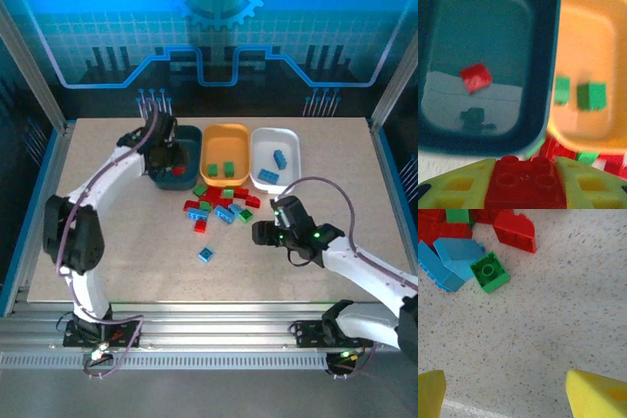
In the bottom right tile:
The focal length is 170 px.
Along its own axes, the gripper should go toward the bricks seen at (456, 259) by 5 centimetres to the left and 5 centimetres up.
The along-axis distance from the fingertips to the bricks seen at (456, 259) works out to 11 centimetres.
